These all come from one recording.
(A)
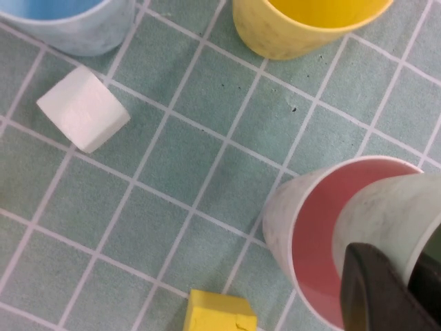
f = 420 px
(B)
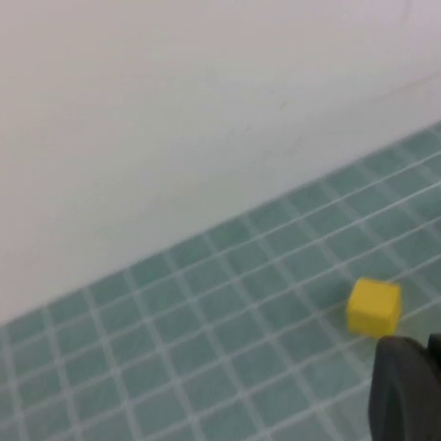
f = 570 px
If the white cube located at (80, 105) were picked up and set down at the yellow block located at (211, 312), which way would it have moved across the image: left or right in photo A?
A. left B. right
B
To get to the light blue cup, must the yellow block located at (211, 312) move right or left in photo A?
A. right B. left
B
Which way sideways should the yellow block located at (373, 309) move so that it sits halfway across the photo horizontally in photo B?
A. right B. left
B
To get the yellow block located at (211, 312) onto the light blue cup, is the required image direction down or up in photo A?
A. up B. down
A
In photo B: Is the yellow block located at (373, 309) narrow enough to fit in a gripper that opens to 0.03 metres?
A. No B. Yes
A
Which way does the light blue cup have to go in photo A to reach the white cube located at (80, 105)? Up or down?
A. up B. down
B
